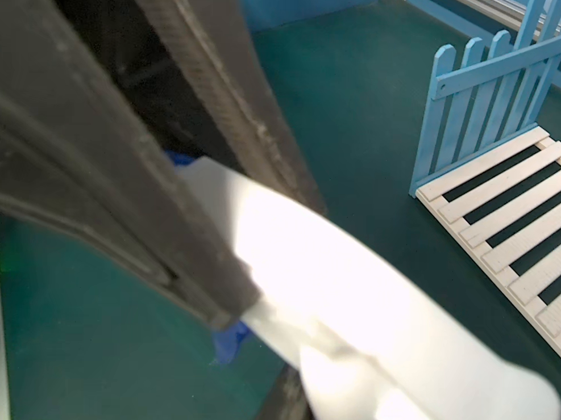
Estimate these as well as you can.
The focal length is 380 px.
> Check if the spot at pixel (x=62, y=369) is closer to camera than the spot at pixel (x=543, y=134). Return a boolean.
True
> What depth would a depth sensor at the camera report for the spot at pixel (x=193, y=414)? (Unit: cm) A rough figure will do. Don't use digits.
Thirty-two centimetres
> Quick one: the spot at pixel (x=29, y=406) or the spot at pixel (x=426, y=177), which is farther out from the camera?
The spot at pixel (x=426, y=177)
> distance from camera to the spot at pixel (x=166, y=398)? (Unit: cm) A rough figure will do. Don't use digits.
Thirty-three centimetres
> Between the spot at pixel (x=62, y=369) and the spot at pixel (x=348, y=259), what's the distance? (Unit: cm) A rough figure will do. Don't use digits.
Thirty-five centimetres
